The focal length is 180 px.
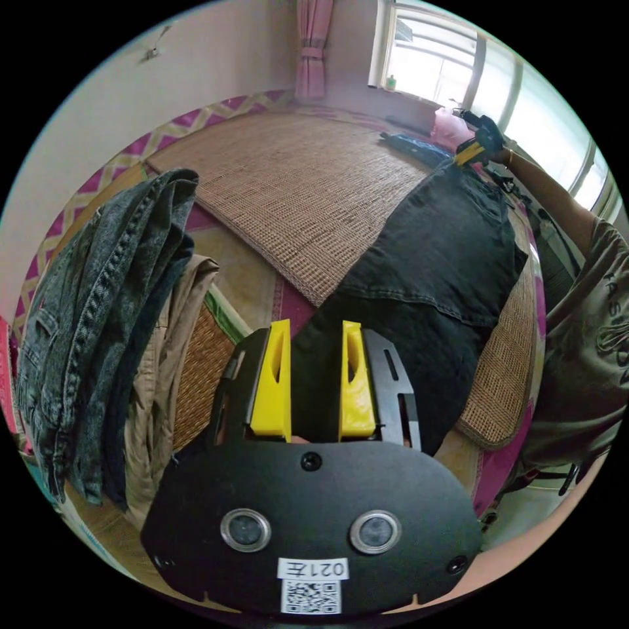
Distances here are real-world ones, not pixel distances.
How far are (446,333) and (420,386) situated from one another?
0.295ft

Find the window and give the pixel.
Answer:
(452,65)

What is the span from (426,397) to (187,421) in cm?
27.8

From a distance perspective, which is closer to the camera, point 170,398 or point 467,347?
point 170,398

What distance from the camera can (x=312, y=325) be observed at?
8.24 inches

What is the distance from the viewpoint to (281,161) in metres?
0.41

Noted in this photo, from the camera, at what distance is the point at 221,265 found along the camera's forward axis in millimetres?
266

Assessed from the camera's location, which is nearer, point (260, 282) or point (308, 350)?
point (308, 350)

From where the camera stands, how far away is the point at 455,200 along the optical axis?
14.17 inches

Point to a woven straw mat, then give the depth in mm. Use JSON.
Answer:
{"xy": [295, 190], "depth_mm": 341}

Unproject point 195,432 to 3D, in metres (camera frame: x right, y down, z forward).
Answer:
(-0.140, 0.128, 0.160)

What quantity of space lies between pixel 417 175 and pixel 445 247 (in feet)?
1.15

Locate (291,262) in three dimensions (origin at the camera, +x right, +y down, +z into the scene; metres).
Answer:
(-0.038, -0.083, 0.259)

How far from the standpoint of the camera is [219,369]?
18.8 cm

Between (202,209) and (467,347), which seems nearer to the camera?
(467,347)

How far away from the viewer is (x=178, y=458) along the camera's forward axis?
14.3 centimetres

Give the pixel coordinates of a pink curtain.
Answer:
(313,46)

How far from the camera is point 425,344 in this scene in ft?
0.68

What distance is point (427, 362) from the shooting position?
19.7 centimetres

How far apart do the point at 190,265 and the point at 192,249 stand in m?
0.02
